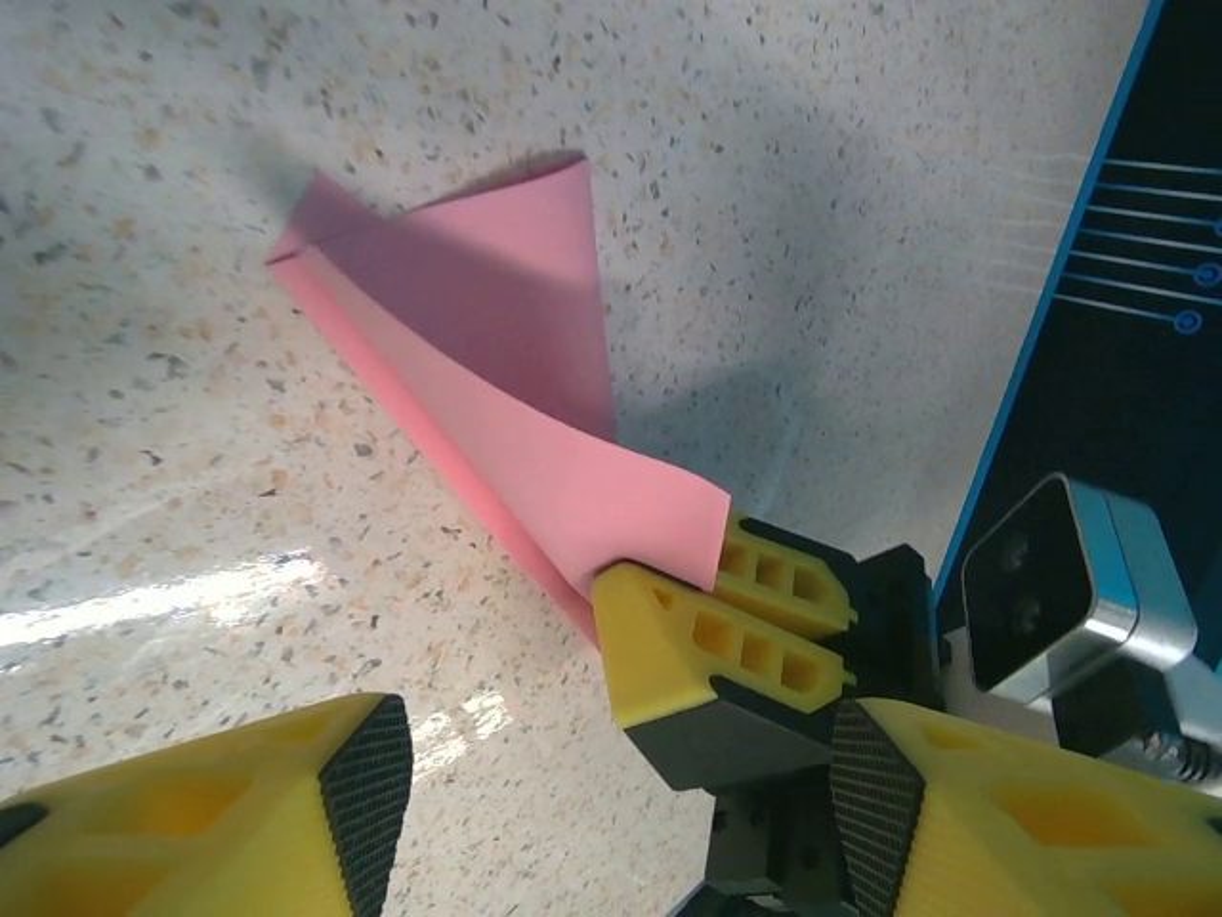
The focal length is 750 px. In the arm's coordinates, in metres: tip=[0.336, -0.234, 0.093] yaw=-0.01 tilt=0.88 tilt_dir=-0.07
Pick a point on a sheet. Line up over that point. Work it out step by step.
Sheet: pixel (497, 308)
Going straight down, the gripper lands at: (286, 501)
Error right in the image ≈ 0.055 m
Error up in the image ≈ 0.025 m
Image right, in the arm's axes = (cos(yaw), sin(yaw)) = (cos(-0.01), sin(-0.01)) = (1.000, -0.010)
Image up, in the arm's axes = (-sin(yaw), cos(yaw)) = (0.010, 1.000)
Move = error right × image right + error up × image up = 0.055 × (1.000, -0.010) + 0.025 × (0.010, 1.000) = (0.055, 0.024) m
Target = tip + move = (0.336, -0.234) + (0.055, 0.024) = (0.391, -0.210) m
Length of the move = √(0.055² + 0.024²) = 0.060 m
Lined up before the move (within 0.02 m)? 0.060 ≥ 0.02, so no
